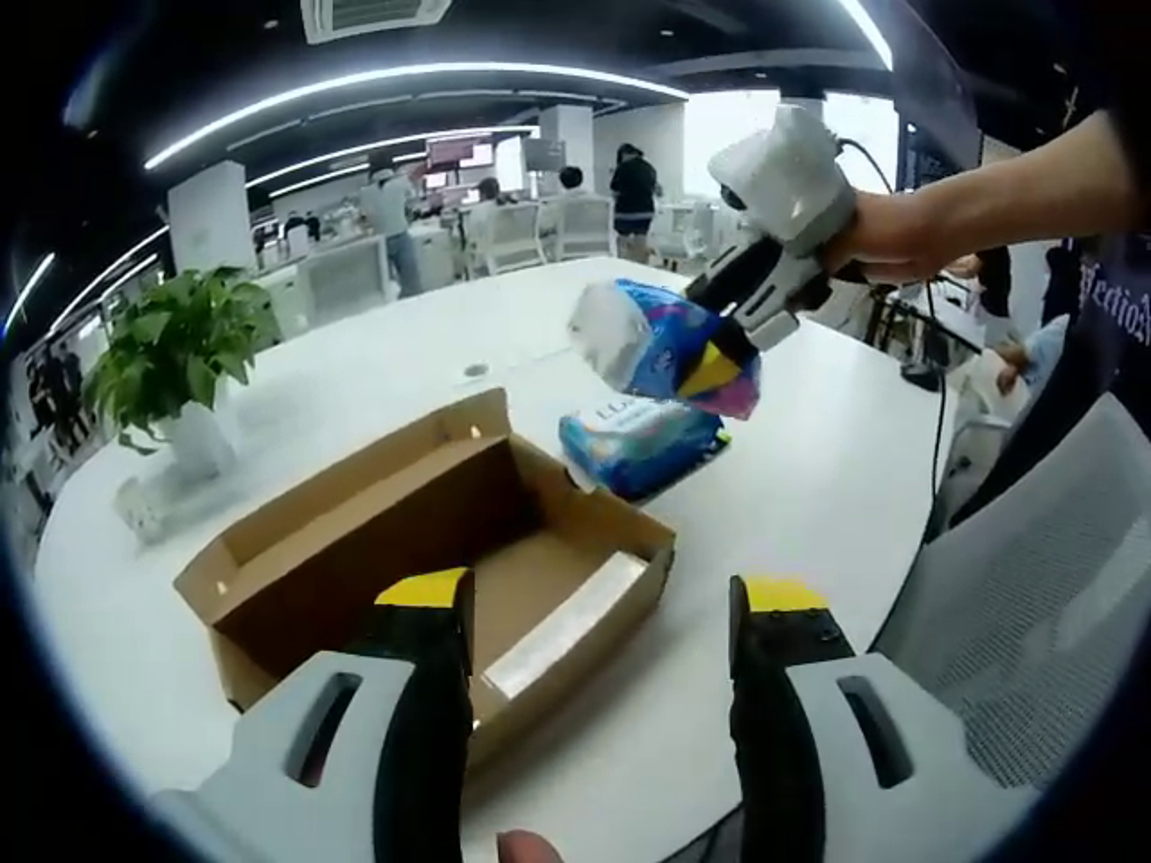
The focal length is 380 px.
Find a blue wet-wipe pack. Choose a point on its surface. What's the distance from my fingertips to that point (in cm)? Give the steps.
Where the fingertips would meet: at (584, 565), depth ~ 12.4 cm
Blue wet-wipe pack: at (644, 337), depth ~ 21.6 cm
Forward = object depth - fingertip depth = 21.6 - 12.4 = 9.2 cm
Right of the fingertips ~ 3.3 cm
Down from the fingertips ~ -9.7 cm
Total distance = sqrt(forward**2 + right**2 + down**2) = sqrt(9.2**2 + 3.3**2 + (-9.7)**2) = 13.8 cm
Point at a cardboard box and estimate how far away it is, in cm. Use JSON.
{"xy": [450, 493], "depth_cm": 26.7}
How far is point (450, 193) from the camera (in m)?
2.921
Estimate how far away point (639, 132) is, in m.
5.182
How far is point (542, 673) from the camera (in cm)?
15.8
